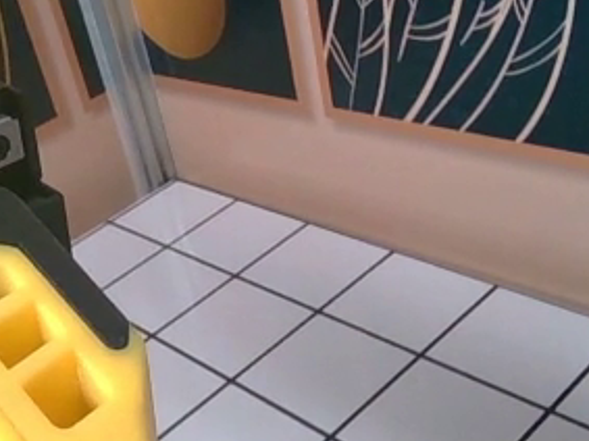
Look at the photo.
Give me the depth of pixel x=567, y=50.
57.4 cm
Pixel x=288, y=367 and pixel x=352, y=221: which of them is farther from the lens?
Pixel x=352, y=221
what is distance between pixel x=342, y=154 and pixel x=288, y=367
22.2 cm
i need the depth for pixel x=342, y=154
76.4 cm
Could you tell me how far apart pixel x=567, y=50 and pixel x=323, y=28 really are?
20.9 cm
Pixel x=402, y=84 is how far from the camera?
67.9 cm
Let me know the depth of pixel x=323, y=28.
70.7 cm
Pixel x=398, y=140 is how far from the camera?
71.1 cm
